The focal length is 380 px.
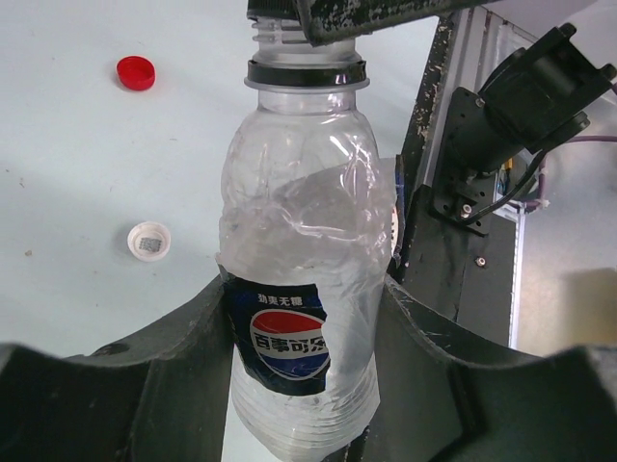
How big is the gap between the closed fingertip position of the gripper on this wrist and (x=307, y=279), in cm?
5.6

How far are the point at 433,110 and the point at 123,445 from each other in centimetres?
48.0

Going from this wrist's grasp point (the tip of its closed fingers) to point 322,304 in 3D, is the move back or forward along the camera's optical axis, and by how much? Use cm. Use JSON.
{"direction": "back", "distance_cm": 5.1}

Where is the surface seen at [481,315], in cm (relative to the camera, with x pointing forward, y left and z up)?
(35.7, -16.2, -7.8)

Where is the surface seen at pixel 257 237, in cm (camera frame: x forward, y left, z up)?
(9.5, 1.4, -0.1)

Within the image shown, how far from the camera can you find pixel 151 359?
0.218ft

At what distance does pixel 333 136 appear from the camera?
0.09 m

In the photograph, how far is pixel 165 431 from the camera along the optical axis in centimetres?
7.0

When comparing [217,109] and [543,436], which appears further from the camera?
[217,109]

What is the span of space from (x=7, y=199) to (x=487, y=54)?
596 mm

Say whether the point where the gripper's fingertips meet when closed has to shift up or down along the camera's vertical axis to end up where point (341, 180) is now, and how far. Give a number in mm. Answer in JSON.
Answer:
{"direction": "up", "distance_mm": 30}

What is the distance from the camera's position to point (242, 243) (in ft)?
0.32

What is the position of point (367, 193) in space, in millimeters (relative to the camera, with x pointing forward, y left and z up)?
(92, -14, 10)

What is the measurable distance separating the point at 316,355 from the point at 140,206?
0.816 feet

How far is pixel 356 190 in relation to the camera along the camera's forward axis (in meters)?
0.09

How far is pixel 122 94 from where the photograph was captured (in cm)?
34.0

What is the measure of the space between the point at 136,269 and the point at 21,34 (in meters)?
0.25

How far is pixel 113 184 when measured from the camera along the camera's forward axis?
30.5 cm

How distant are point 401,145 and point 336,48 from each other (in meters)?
0.35

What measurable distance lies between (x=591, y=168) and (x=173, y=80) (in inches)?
21.19

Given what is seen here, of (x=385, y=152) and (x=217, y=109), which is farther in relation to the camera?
(x=385, y=152)

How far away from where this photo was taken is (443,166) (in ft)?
1.35

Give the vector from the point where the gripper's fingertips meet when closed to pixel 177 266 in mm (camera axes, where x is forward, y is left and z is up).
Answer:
(145, 103, -8)

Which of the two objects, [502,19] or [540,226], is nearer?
[540,226]

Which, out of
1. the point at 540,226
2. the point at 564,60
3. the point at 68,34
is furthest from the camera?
the point at 540,226

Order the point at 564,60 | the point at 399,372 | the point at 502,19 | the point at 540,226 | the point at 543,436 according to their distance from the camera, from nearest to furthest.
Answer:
the point at 543,436 → the point at 399,372 → the point at 564,60 → the point at 540,226 → the point at 502,19

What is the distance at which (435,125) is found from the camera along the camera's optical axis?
449mm
